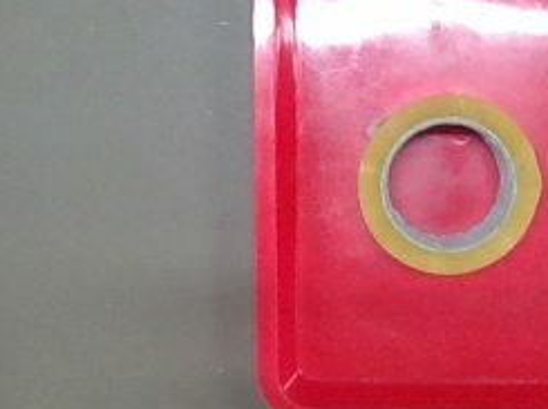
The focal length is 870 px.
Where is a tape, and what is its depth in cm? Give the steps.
Location: (432, 253)
Edges: (358, 184), (540, 184)
Apparent size = 540 − 358 = 182 px
True size ≈ 11.2 cm
Distance from the camera = focal length × true size / apparent size = 870 × 11.2 / 182 = 53.5 cm
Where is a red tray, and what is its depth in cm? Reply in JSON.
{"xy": [537, 14], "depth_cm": 56.3}
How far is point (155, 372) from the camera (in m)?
0.605
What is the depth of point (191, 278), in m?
0.595
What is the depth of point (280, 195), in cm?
56.4
